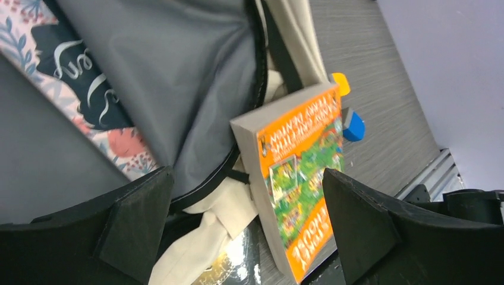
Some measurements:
For someone behind the camera facing the same way, is the blue eraser on their right-hand side? -> yes
Which way should the blue eraser slide to get closer to the centre of the photo, left or right? -> left
